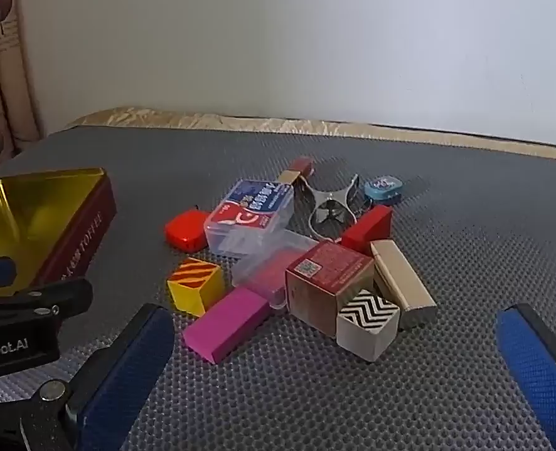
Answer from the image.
If I'm looking through this camera, how far away is the spot at (438, 432)? In cm, please. No need to be exact. Tell me briefly. Answer: Roughly 19 cm from the viewpoint.
Taking 70 cm as the threshold, is the spot at (205, 210) beyond it from the camera? Answer: nope
Does the spot at (401, 36) sit beyond the 20 cm mark from the camera? Answer: yep
How far is it from the spot at (438, 432) over to the spot at (422, 292)? In cm, please. No need to be exact. Tell me briefly. Answer: Just about 10 cm.
